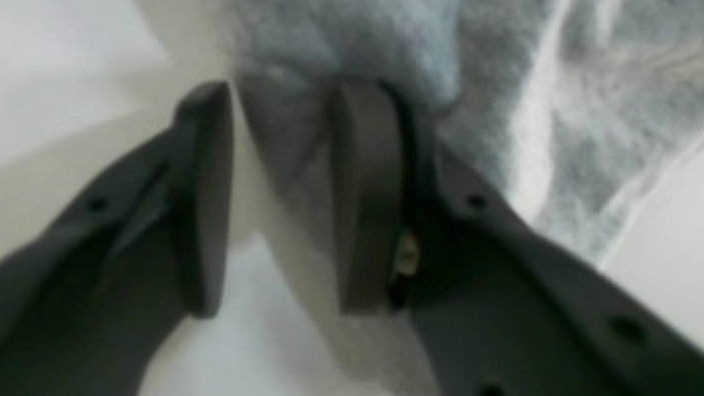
Depth estimate for the spot at pixel x=313, y=287, please. Give it in inches. Number only. -> 5.4
The spot at pixel x=64, y=182 closer than 2.2 inches to the lens? -> no
Is the spot at pixel x=28, y=215 set back farther from the camera than the spot at pixel x=306, y=268? -> no
Camera distance of the spot at pixel x=248, y=371, in inches? Number only. -> 5.2
